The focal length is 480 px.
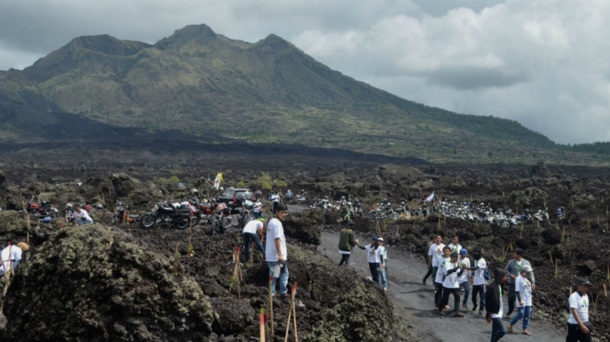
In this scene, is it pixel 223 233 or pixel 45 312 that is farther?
pixel 223 233

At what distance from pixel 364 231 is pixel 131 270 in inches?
787

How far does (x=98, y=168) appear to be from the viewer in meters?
71.3

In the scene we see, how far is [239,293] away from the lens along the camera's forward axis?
868cm

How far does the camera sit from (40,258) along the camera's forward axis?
544 centimetres

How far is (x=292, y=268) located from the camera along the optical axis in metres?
10.3

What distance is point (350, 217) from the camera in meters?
26.4

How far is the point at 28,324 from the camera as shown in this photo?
5.05 meters

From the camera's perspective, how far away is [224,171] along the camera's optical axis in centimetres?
7075

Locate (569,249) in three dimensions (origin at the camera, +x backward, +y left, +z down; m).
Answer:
(-18.47, -10.18, 3.03)

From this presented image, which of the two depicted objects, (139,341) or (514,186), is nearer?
(139,341)

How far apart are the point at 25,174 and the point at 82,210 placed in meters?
49.2

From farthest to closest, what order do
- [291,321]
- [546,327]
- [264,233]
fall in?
[264,233]
[546,327]
[291,321]

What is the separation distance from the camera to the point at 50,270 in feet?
17.7

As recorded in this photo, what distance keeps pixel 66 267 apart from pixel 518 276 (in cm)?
920

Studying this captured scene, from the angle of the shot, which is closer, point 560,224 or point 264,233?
point 264,233

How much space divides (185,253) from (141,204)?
506 inches

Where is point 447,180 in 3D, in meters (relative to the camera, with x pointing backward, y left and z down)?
(-52.84, -15.73, 1.07)

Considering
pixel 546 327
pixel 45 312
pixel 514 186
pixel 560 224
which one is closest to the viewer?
pixel 45 312

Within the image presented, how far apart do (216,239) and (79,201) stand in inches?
575

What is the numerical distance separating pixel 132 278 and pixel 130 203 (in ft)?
70.6

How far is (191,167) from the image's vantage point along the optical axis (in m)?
78.4

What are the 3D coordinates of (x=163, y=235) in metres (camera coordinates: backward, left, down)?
(-15.74, 4.65, 2.13)
